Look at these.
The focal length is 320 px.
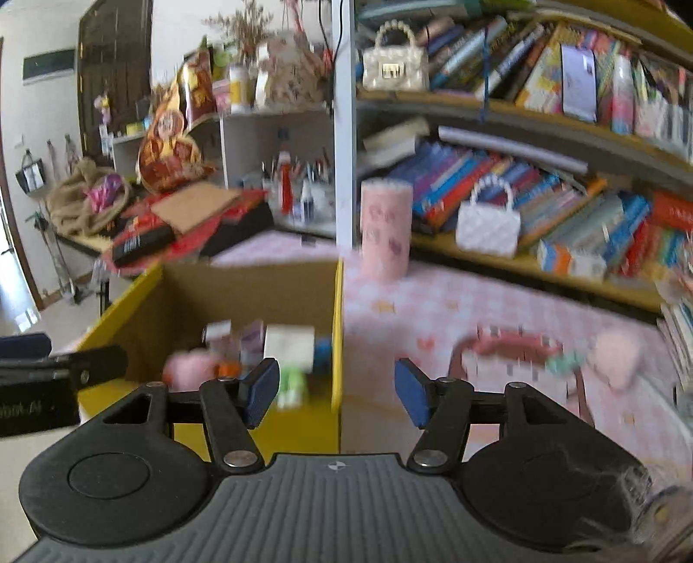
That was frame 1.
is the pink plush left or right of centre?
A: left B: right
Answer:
A: left
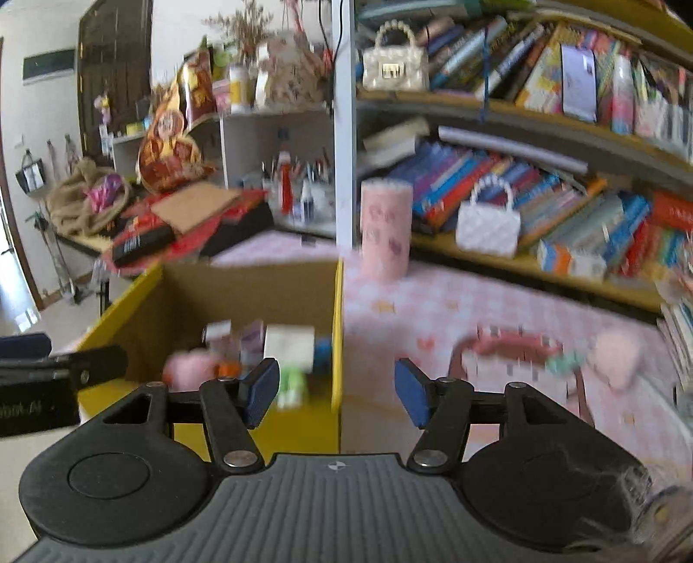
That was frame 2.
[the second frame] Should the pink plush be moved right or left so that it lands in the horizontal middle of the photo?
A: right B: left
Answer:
A: right
